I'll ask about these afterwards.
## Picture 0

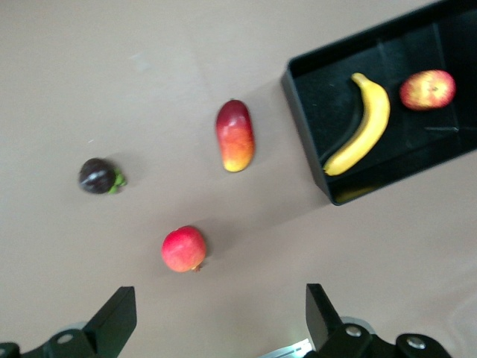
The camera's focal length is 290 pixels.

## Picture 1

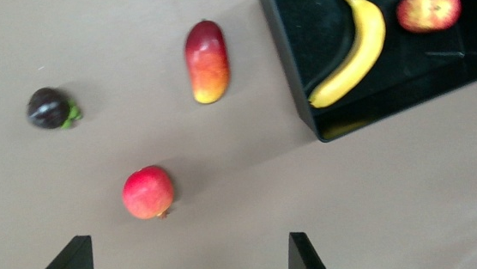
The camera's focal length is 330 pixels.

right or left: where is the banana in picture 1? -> right
